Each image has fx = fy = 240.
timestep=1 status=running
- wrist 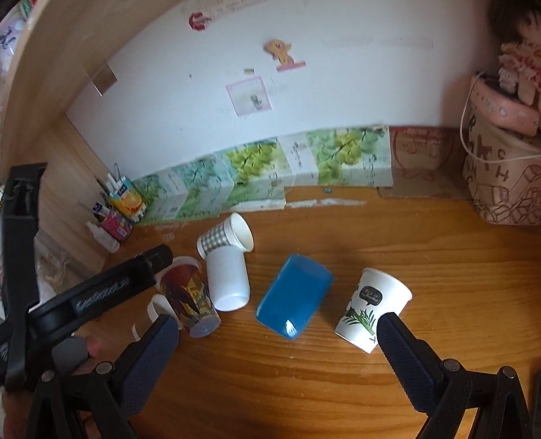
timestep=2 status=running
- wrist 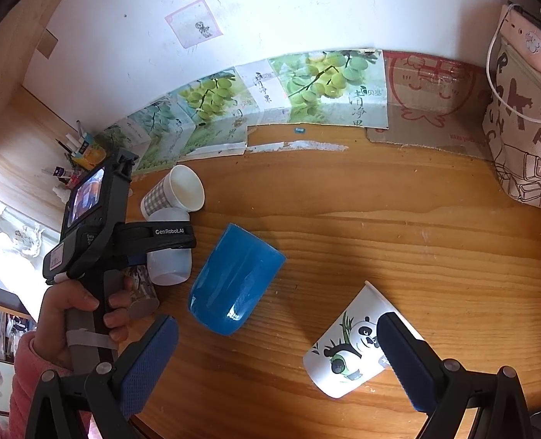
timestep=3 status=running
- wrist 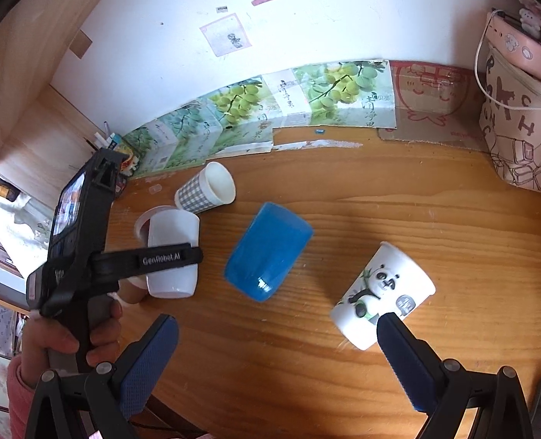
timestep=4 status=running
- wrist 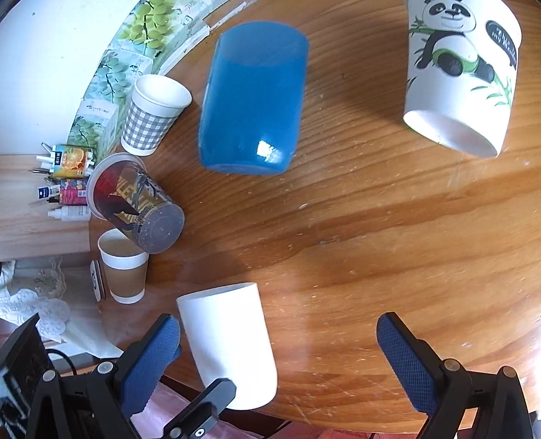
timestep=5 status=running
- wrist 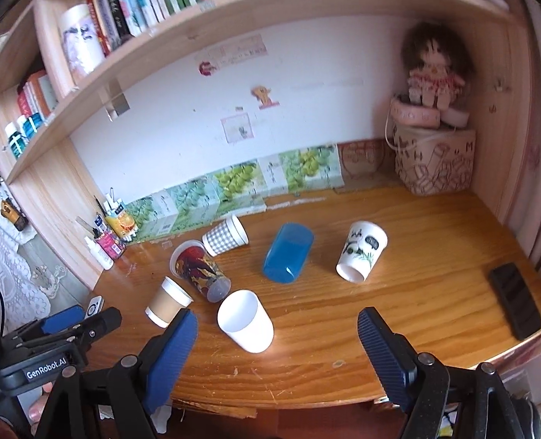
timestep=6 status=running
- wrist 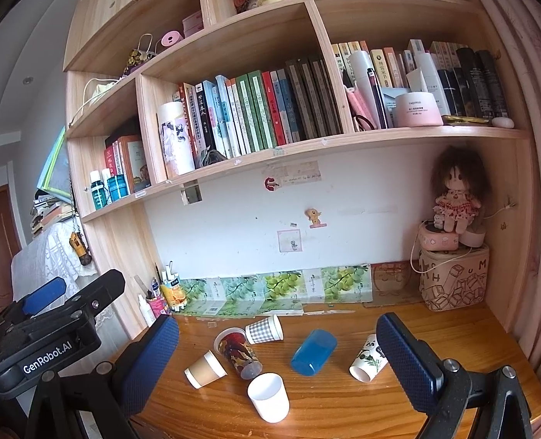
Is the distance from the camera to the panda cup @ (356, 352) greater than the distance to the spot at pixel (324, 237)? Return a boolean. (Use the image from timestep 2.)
False
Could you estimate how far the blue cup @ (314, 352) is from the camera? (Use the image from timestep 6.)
43.1 centimetres.
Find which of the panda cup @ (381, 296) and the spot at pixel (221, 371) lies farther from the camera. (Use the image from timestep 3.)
The spot at pixel (221, 371).
